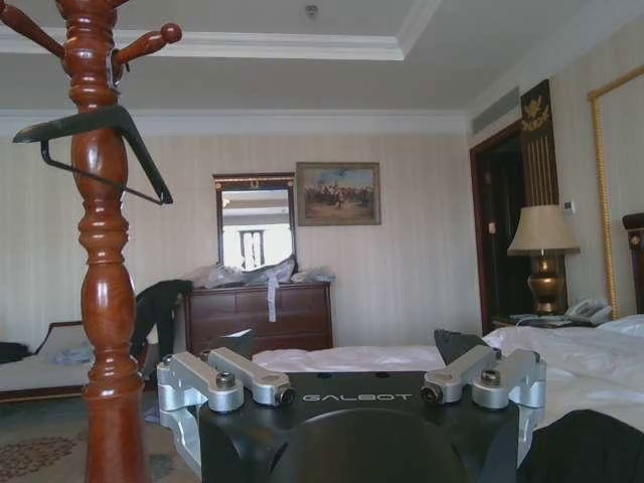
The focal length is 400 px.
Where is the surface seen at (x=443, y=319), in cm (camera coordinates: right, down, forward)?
(117.5, 71.2, 390.2)

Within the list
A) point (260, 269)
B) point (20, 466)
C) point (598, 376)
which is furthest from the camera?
point (260, 269)

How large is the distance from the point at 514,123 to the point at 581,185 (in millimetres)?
908

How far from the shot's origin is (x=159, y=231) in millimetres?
3595

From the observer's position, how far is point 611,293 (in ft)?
7.855

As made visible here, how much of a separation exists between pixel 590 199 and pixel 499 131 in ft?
3.981

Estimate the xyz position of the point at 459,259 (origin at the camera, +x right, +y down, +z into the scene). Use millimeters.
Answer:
(1355, 119, 3964)

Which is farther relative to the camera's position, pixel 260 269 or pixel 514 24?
pixel 260 269

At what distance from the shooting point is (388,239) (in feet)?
12.738

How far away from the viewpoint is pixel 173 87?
125.33 inches

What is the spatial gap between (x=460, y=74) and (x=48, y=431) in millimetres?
4036

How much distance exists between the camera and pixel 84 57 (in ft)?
2.020

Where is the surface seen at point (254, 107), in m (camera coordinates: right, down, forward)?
(-0.648, -1.302, 3.677)

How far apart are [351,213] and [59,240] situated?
103.90 inches

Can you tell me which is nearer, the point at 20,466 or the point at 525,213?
the point at 20,466

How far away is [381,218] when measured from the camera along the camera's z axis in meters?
3.882

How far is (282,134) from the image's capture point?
3.804 metres

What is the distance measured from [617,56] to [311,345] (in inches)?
110.16

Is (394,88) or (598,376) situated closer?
(598,376)

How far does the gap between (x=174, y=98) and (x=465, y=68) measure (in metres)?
2.433

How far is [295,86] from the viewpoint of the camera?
3306 mm

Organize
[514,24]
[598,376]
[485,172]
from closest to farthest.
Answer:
[598,376] < [514,24] < [485,172]

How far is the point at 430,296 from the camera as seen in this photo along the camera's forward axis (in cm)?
390.1
